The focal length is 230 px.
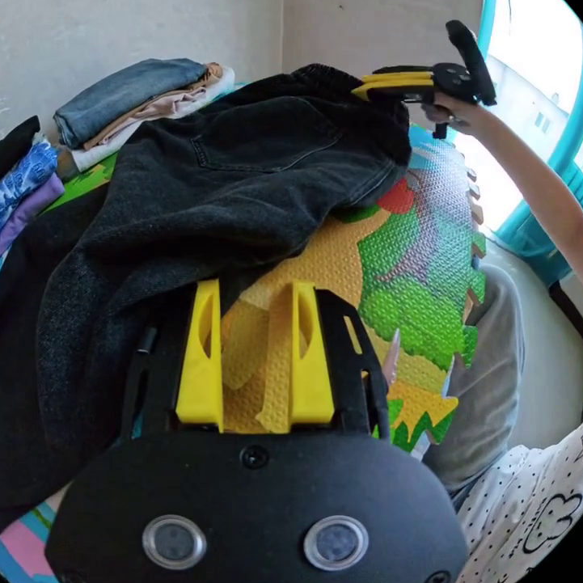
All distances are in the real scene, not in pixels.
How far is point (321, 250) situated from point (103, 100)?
689 mm

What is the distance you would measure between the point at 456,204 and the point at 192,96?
27.54 inches

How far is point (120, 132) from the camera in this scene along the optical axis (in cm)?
37.5

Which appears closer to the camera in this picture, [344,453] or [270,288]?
[344,453]

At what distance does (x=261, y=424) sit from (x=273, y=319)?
104mm

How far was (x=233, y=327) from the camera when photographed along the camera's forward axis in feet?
0.747

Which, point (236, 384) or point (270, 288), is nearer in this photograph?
point (236, 384)

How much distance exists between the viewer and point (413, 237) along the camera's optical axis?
0.299 m

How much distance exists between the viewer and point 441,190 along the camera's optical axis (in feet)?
1.190

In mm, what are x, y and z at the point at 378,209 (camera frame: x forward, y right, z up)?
(319, 134, 121)

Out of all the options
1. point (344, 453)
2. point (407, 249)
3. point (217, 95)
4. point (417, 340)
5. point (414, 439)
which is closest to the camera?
point (344, 453)

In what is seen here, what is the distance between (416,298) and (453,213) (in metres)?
0.214

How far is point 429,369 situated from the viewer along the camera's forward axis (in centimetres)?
22.1

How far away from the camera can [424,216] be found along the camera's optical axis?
1.052 feet

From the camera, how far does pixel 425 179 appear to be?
372 mm

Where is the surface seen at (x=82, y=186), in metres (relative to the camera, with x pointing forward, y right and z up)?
(0.332, -0.464, 0.234)

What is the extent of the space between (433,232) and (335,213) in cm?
15.7

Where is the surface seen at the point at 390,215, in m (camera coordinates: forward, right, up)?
(0.315, 0.150, 0.110)

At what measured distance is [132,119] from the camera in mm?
376

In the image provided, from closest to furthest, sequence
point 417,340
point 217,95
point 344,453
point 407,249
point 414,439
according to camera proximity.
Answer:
point 344,453
point 414,439
point 417,340
point 407,249
point 217,95

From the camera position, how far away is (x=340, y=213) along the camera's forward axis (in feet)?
1.016

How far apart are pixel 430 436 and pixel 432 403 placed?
3.7 cm

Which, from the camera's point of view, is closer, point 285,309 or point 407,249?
point 285,309
